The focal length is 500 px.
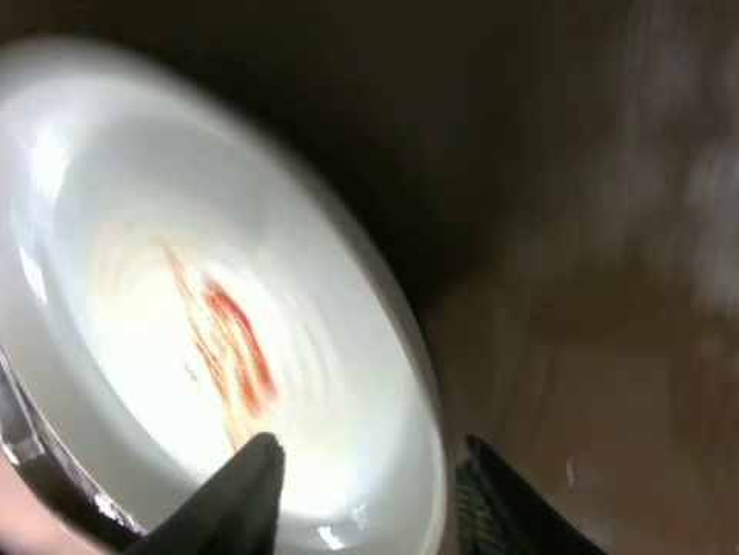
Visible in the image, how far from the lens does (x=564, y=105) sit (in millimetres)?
90

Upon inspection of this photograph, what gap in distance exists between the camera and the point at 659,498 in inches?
4.46

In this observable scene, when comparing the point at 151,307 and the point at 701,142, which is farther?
the point at 151,307

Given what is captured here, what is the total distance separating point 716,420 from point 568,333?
33mm

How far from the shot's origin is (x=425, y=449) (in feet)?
0.456

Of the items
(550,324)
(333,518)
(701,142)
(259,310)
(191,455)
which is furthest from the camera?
(191,455)

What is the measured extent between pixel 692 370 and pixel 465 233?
2.06 inches

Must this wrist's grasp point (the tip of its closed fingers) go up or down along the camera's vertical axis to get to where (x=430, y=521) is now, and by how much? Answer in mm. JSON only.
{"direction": "down", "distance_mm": 38}

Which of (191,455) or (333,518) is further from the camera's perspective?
(191,455)

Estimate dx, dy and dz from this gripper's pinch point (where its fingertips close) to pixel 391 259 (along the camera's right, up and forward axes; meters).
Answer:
(0.006, 0.039, 0.026)

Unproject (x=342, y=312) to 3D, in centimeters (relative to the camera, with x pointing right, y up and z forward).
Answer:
(-0.7, -0.9, 13.2)

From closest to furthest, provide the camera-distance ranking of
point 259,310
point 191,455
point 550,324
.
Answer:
point 550,324
point 259,310
point 191,455

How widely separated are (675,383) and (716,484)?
26 mm

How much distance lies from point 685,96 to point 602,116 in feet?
0.041

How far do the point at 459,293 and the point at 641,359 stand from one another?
40 mm

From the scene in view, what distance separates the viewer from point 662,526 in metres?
0.116

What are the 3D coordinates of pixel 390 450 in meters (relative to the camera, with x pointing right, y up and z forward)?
(0.006, -0.051, 0.146)

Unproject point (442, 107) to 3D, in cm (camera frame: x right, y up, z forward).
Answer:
(1.5, 3.4, 10.0)

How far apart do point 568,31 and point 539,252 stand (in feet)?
0.135

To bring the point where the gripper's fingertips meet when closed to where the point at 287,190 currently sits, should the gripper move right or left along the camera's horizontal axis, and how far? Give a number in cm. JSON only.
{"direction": "left", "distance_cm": 1.9}

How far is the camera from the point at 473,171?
10.3cm

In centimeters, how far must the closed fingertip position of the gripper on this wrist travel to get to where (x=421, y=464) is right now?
5.3

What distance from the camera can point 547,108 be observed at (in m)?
0.092

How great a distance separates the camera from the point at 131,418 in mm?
216

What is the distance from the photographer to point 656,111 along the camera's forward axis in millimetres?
84

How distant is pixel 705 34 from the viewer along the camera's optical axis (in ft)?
0.252

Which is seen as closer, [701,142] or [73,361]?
[701,142]
